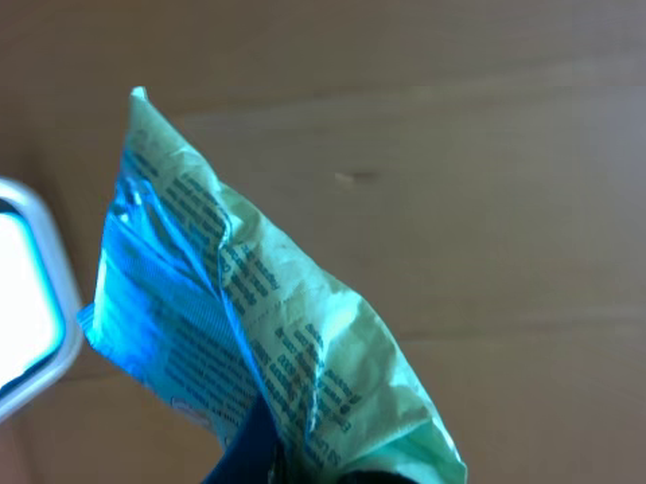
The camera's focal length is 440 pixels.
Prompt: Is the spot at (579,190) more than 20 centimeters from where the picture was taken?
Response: Yes.

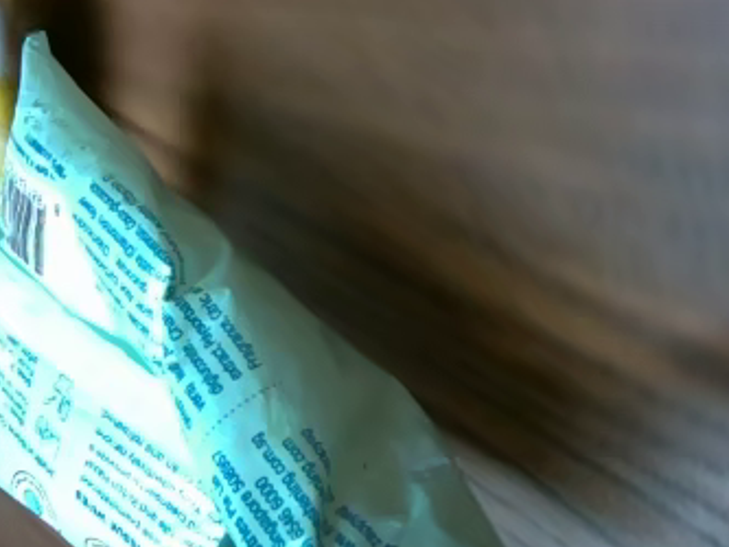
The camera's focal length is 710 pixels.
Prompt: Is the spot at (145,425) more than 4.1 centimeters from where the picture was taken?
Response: Yes.

